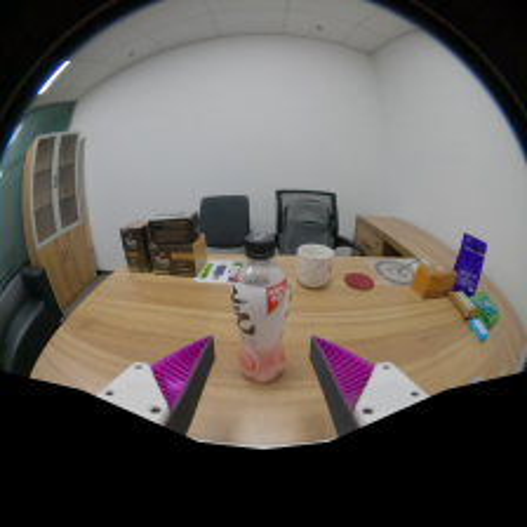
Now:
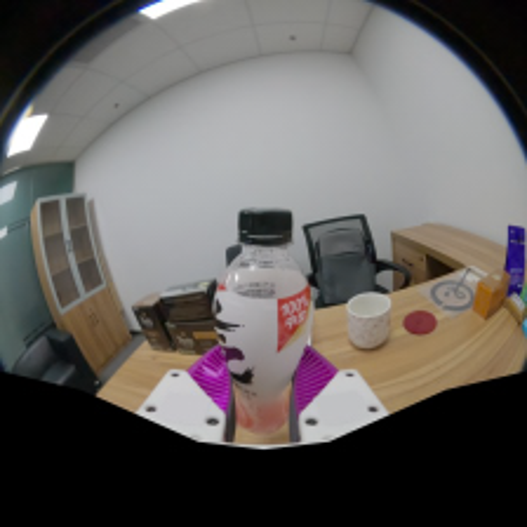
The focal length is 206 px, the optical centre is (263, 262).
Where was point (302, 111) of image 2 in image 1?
[304, 91]
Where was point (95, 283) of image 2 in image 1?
[71, 219]
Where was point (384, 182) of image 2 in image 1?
[363, 171]
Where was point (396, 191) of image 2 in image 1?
[372, 182]
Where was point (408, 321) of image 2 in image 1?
[348, 277]
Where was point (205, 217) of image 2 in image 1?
[188, 166]
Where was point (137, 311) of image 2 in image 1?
[124, 233]
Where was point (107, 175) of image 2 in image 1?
[104, 115]
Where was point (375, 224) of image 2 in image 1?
[344, 205]
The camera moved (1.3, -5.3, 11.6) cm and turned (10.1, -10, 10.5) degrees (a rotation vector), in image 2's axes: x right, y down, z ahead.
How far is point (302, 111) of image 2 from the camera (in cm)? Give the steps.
Match in image 1: (304, 91)
Lens distortion: too large to triangulate
Estimated depth ≈ 130.5 cm
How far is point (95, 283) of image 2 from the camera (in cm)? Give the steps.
Match in image 1: (71, 219)
Lens distortion: too large to triangulate
Estimated depth ≈ 170.2 cm
